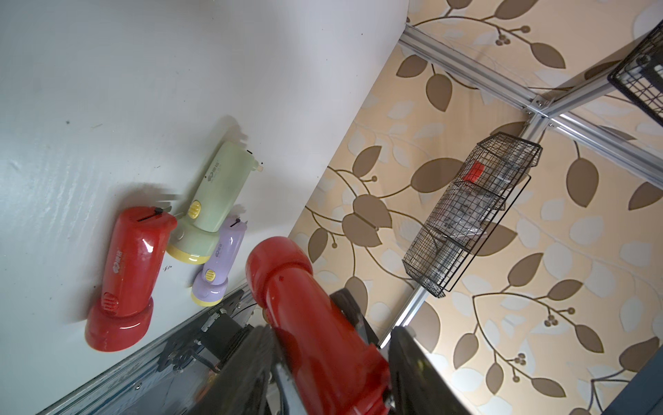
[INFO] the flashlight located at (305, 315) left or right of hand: left
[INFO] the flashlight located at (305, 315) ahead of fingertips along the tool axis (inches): 0.9
